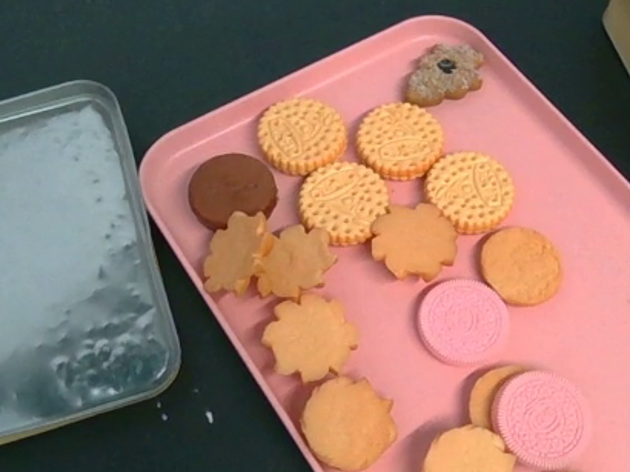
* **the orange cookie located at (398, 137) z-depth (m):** 0.360
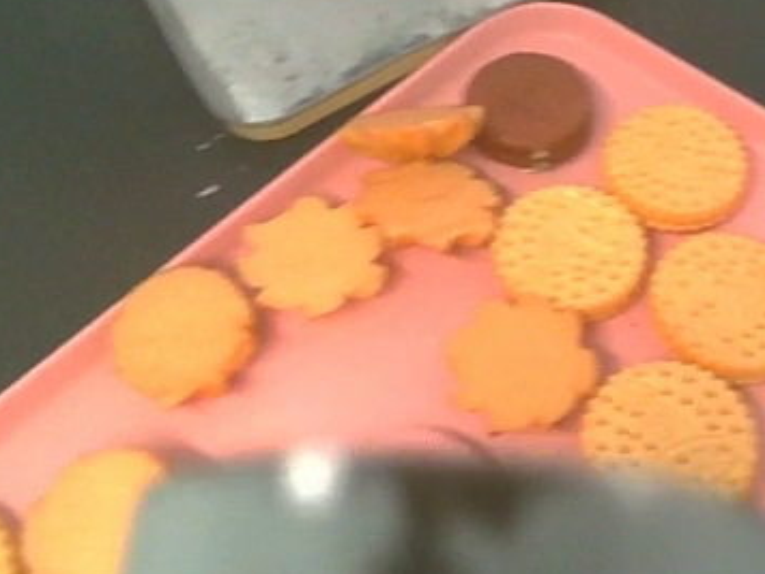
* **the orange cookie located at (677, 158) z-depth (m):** 0.304
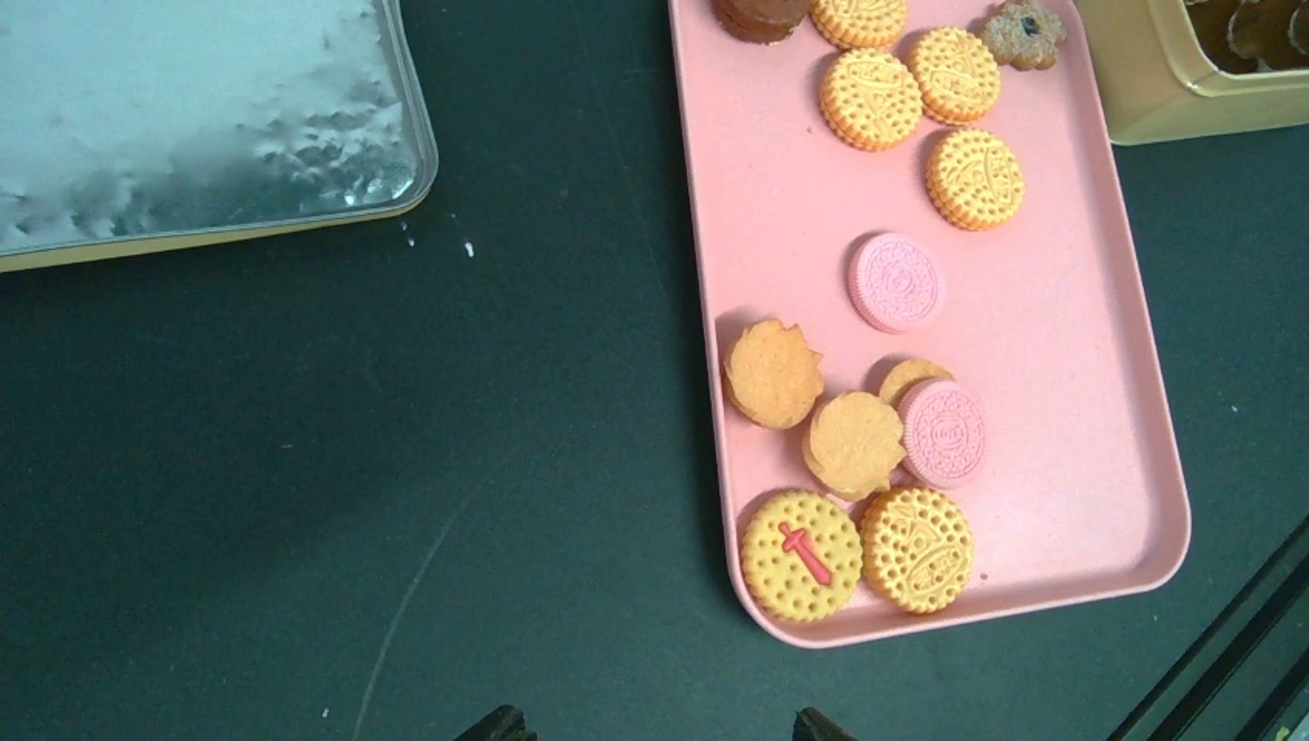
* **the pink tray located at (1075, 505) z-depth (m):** 0.295
